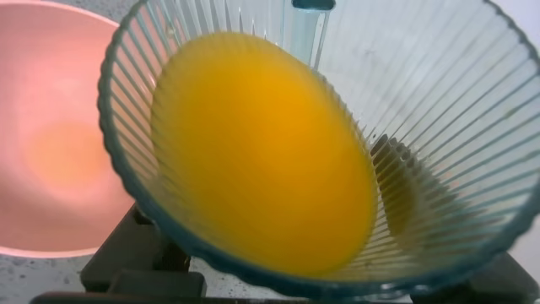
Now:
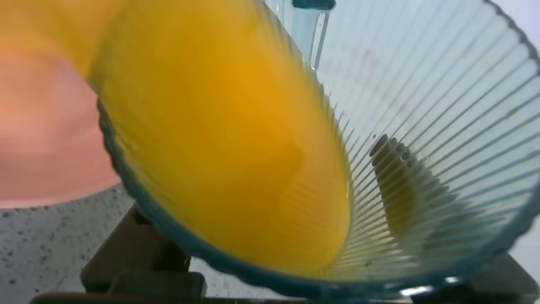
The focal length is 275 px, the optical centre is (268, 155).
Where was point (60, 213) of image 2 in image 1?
hidden
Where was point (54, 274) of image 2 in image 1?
out of view
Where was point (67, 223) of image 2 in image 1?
hidden
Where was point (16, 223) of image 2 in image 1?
hidden
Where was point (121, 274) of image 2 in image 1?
on the gripper
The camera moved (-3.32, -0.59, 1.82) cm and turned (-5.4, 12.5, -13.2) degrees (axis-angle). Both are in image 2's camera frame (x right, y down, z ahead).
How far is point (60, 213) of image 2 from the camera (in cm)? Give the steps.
Same point in image 1: hidden, so can't triangulate
Estimated depth ≈ 16.9 cm
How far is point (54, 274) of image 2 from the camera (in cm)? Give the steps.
Same point in image 1: out of view, so can't triangulate
Estimated depth ≈ 16.5 cm
